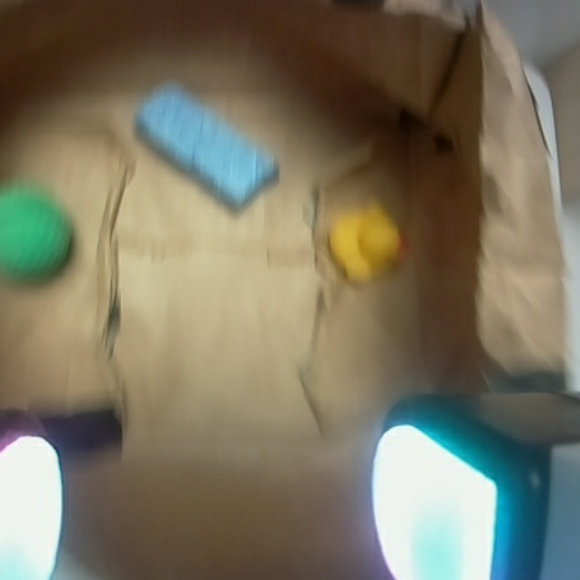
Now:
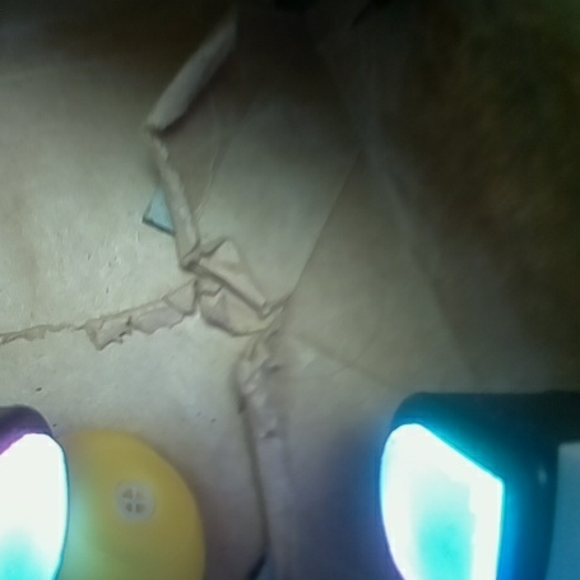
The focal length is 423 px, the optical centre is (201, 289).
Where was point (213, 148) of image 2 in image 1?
[342, 191]
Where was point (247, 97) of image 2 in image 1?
[366, 169]
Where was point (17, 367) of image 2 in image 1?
[233, 263]
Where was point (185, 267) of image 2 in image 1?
[313, 241]
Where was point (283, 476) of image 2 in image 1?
[326, 339]
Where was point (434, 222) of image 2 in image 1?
[433, 255]
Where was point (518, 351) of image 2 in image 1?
[449, 324]
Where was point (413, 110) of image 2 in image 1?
[442, 200]
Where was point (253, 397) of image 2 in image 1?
[324, 304]
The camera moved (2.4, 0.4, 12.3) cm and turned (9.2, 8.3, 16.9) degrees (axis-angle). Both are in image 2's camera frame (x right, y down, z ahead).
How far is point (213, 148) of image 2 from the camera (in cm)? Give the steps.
Same point in image 1: (342, 191)
Lens distortion: small
Corrected for the turn = (342, 191) rotated by (-9.2, -8.3, -16.9) degrees = (252, 236)
Parallax in y = 236 - 148 = 88 px
Pixels from centre = 236 - 289 = -53 px
Depth = (focal length × move down - pixels from centre × move ahead) / parallax = (423 × 0.4 - (-53) × 12.3) / 88 = (169.2 - (-651.9)) / 88 = 821.1 / 88 = 9.3 cm
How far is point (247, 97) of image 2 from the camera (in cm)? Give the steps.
Same point in image 1: (366, 169)
Lens distortion: small
Corrected for the turn = (366, 169) rotated by (-9.2, -8.3, -16.9) degrees = (266, 212)
Parallax in y = 212 - 97 = 115 px
Pixels from centre = 212 - 289 = -77 px
Depth = (focal length × move down - pixels from centre × move ahead) / parallax = (423 × 0.4 - (-77) × 12.3) / 115 = (169.2 - (-947.1)) / 115 = 1116.3 / 115 = 9.7 cm
